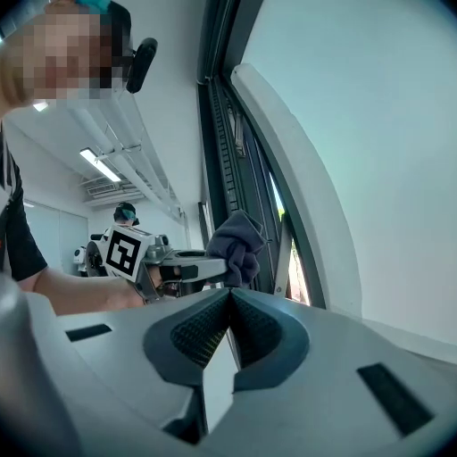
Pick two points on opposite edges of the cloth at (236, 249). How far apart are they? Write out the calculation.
Actual size ≈ 8.8 cm
Endpoints: (216, 230), (258, 269)
Apparent size = √((258 − 216)² + (269 − 230)²) = 57 px
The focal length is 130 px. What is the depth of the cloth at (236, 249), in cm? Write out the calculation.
Distance = focal length × actual size ÷ apparent size = 130 × 8.8 ÷ 57 = 20.1 cm
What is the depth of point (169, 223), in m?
2.662
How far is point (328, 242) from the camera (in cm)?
21.9
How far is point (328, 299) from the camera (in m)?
0.231
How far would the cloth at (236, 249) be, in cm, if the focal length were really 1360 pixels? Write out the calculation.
Distance = focal length × actual size ÷ apparent size = 1360 × 8.8 ÷ 57 = 210.0 cm
